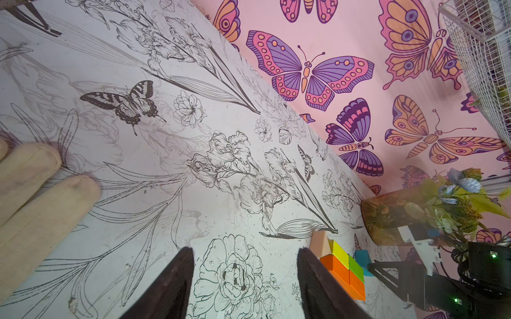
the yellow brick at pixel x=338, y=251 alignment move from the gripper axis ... 0.186 m right and 0.241 m down.
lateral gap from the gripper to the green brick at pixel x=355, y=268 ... 0.233 m right.
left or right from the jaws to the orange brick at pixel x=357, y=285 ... Right.
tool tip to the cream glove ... 0.174 m.
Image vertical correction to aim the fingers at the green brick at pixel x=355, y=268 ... Down.
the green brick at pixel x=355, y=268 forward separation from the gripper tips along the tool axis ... 0.179 m.
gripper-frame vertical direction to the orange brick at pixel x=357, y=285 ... Down.
